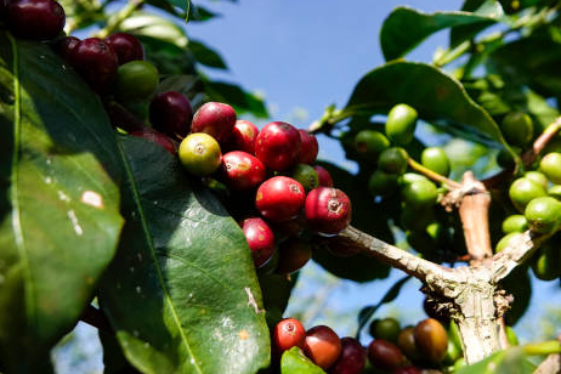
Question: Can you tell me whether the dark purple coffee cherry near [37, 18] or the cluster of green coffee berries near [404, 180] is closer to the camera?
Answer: dark purple coffee cherry

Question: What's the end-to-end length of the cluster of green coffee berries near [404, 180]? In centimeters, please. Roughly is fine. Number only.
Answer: 6

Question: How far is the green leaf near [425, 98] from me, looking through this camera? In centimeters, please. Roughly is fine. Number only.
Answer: 31

